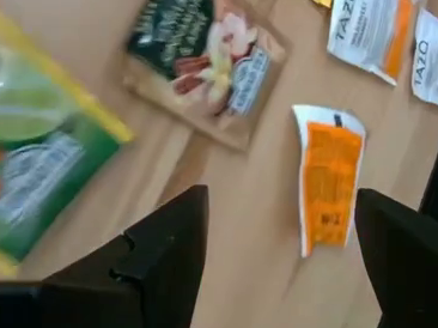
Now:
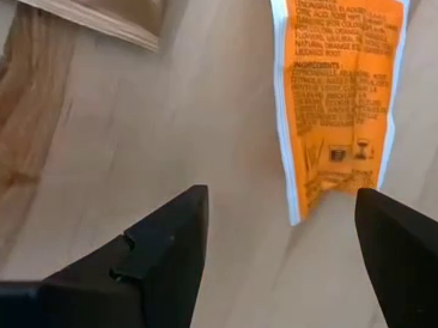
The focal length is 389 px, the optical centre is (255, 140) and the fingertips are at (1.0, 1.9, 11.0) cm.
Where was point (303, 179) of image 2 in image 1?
[309, 230]
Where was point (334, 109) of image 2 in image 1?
[326, 192]
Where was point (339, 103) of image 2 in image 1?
[328, 189]
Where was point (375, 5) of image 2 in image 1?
[347, 137]
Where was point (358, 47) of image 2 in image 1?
[339, 159]
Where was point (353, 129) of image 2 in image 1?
[334, 205]
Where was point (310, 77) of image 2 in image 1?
[316, 173]
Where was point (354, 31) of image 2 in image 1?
[338, 150]
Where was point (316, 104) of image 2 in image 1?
[317, 188]
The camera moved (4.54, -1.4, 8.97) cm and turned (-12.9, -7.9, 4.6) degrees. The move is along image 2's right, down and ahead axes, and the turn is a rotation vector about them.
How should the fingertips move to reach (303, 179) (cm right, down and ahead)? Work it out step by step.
Same point in image 1: (309, 230)
Lens distortion: small
Corrected for the turn = (309, 230) rotated by (12.9, 7.9, -4.6) degrees = (367, 135)
Parallax in x = 367 − 303 = 64 px
Pixels from centre = 367 − 255 = 112 px
Depth = (focal length × move right − pixels from centre × move ahead) ÷ parallax = (389 × 4.54 − 112 × 8.97) ÷ 64 = (1766.06 − 1004.64) ÷ 64 = 761.42 ÷ 64 = 11.9 cm
Right of the camera = (x − centre x) × depth ÷ focal length = (303 − 255) × 11.9 ÷ 389 = 1.5 cm
Down from the camera = (y − centre y) × depth ÷ focal length = (179 − 140) × 11.9 ÷ 389 = 1.2 cm
Offset = (right, down, depth) − fingertips = (1.5, 1.2, 11.9) − (1.0, 1.9, 11.0) = (0.5, -0.7, 0.9) cm
Would closing now pinch that exact spot? maybe
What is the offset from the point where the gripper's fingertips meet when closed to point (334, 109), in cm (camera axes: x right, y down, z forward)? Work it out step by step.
Same point in image 1: (326, 192)
Lens distortion: small
Corrected for the turn = (326, 192) rotated by (12.9, 7.9, -4.6) degrees = (384, 96)
Parallax in x = 384 − 334 = 50 px
Pixels from centre = 384 − 255 = 129 px
Depth = (focal length × move right − pixels from centre × move ahead) ÷ parallax = (389 × 4.54 − 129 × 8.97) ÷ 50 = (1766.06 − 1157.13) ÷ 50 = 608.93 ÷ 50 = 12.2 cm
Right of the camera = (x − centre x) × depth ÷ focal length = (334 − 255) × 12.2 ÷ 389 = 2.5 cm
Down from the camera = (y − centre y) × depth ÷ focal length = (109 − 140) × 12.2 ÷ 389 = -1.0 cm
Offset = (right, down, depth) − fingertips = (2.5, -1.0, 12.2) − (1.0, 1.9, 11.0) = (1.5, -2.9, 1.2) cm
Would closing now pinch that exact spot? no
